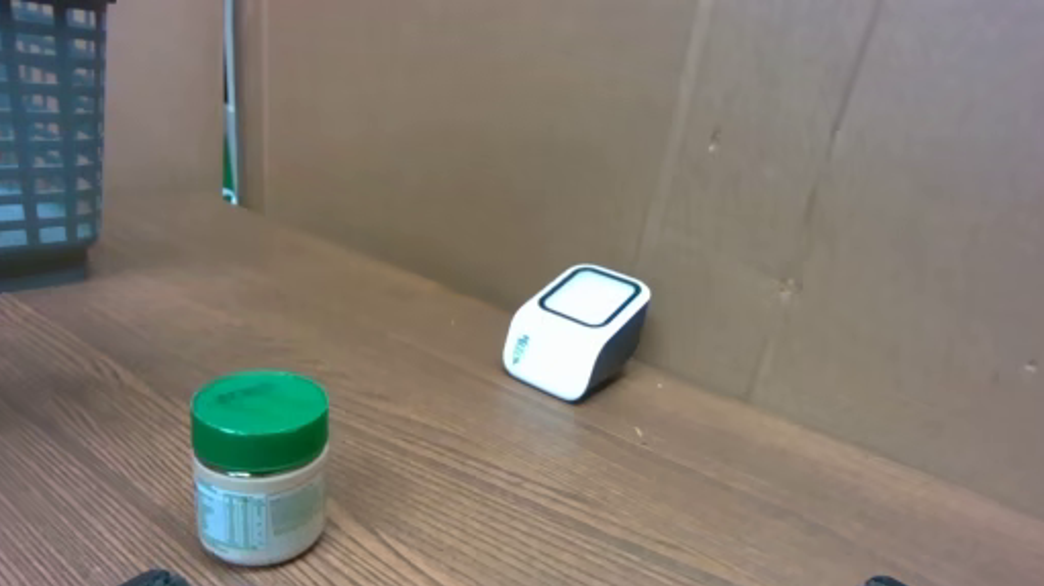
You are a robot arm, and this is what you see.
How much is the width of the green lid at (262, 407)? Give it in millimeters. No need to be exact. Leave out the unit.

62

Give an estimate of the distance between the green lid at (262, 407) and the white barcode scanner at (575, 327). Give it in millimeters. No need to be exact. Leave out the unit.

298

